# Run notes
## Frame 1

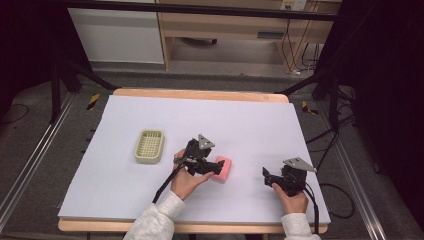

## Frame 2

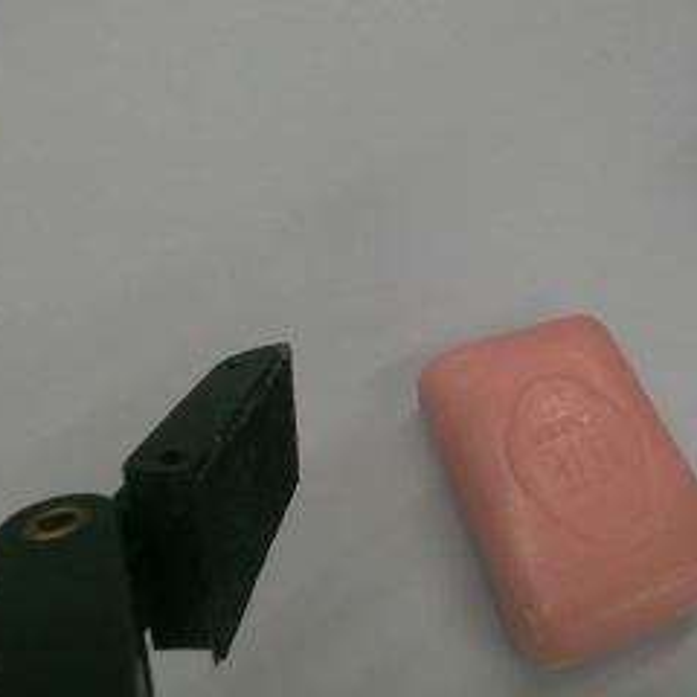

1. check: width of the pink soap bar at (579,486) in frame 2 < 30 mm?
No.
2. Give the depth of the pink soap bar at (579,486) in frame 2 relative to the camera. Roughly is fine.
Roughly 139 mm.
